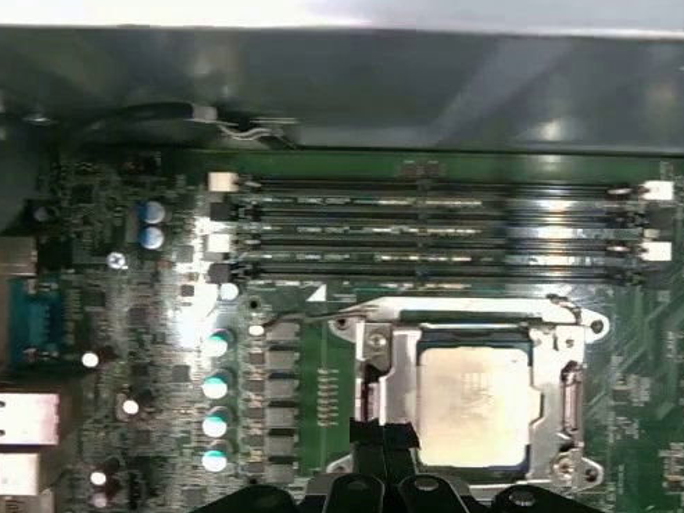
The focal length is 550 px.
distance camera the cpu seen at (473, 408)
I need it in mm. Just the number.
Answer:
199
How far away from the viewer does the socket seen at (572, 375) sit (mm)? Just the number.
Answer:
200
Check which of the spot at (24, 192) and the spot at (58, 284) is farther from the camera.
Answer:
spot at (58, 284)
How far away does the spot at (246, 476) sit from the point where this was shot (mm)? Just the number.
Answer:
209
